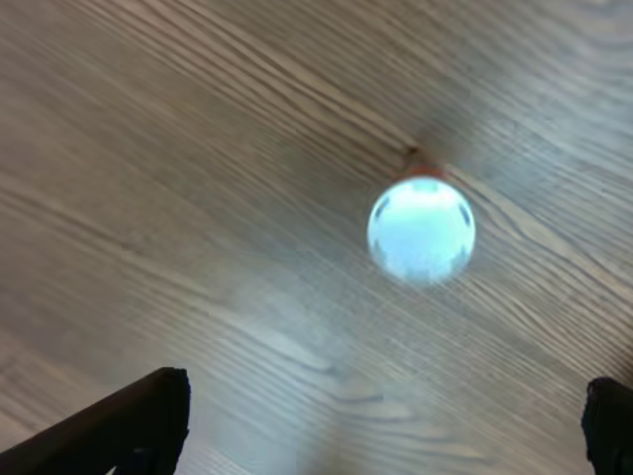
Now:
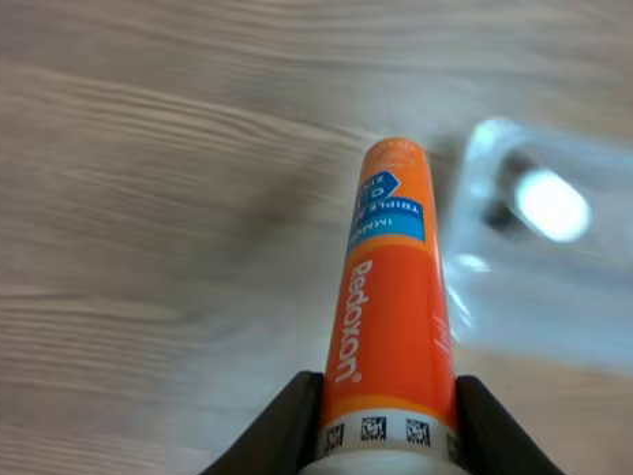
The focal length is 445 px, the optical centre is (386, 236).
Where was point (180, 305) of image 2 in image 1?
[327, 356]
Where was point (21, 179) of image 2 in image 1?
[224, 172]
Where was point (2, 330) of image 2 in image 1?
[144, 307]
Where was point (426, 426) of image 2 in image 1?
moved
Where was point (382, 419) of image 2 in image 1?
moved
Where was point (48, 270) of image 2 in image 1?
[212, 271]
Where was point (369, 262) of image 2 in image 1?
moved
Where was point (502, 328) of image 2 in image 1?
out of view
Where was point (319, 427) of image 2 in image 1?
on the gripper
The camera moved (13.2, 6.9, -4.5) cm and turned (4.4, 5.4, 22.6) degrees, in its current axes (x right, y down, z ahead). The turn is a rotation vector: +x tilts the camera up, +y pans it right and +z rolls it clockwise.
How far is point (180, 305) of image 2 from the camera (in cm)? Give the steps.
In image 1: (327, 356)
Lens distortion: small
Without the rotation = (327, 356) rotated by (-4.4, -5.4, -22.6) degrees = (343, 417)
Shift in x = 343 - 180 = 163 px
Pixels from centre = 343 - 386 = -43 px
Depth = (focal length · move right - pixels from centre · move ahead) / shift = (445 · 13.2 - (-43) · (-4.5)) / 163 = (5874 - 193.5) / 163 = 5680.5 / 163 = 34.8 cm
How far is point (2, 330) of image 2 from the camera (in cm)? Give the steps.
In image 1: (144, 307)
Lens distortion: too large to triangulate
Depth by eye ≈ 33.4 cm
